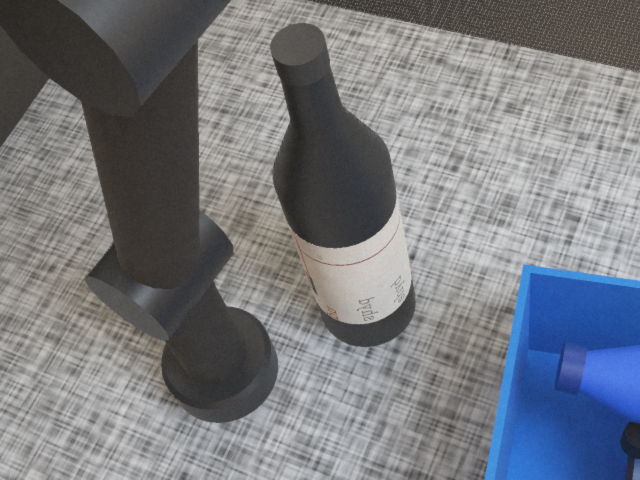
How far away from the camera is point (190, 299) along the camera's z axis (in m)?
0.611

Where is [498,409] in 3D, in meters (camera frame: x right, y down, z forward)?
(0.107, 0.102, 0.594)

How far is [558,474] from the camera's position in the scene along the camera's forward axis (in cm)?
68.4

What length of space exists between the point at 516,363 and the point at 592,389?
5.4cm

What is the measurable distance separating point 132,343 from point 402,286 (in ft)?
0.761

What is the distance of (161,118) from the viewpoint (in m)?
0.399

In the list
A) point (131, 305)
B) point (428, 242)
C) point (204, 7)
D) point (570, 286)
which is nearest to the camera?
point (204, 7)

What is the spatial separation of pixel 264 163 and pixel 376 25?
181 millimetres

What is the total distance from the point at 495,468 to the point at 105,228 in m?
0.432

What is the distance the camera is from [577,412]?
0.705m

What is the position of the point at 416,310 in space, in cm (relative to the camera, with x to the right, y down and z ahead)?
(7.5, 5.5, 77.1)

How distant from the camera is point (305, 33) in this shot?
53.1 cm

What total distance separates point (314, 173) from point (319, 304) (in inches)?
6.77

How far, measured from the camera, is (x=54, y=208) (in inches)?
34.79

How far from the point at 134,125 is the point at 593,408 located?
0.440 meters

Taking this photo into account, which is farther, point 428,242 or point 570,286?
point 428,242

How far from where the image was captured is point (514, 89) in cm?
86.7

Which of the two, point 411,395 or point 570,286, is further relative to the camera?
point 411,395

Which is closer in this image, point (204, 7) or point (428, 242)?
point (204, 7)

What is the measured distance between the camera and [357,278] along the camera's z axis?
0.670 meters

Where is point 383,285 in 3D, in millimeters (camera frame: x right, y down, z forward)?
(44, 32, 691)

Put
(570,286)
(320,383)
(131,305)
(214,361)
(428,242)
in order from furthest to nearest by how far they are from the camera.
(428,242) → (320,383) → (214,361) → (570,286) → (131,305)

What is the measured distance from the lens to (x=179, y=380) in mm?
735
